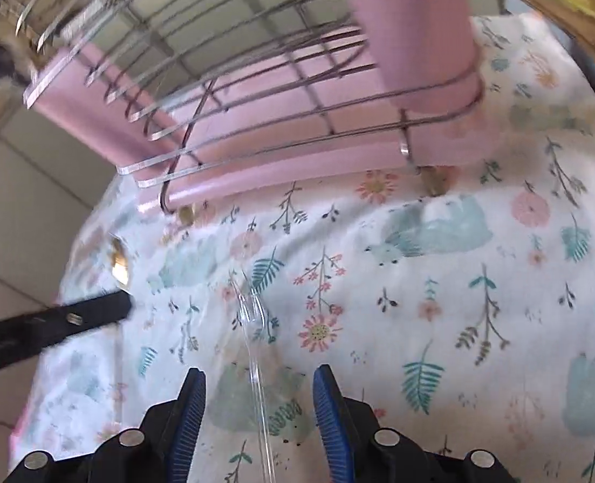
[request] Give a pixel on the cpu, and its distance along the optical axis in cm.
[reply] I don't see the cpu anywhere in the frame.
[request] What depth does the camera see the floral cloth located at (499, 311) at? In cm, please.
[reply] Close to 12.7 centimeters.
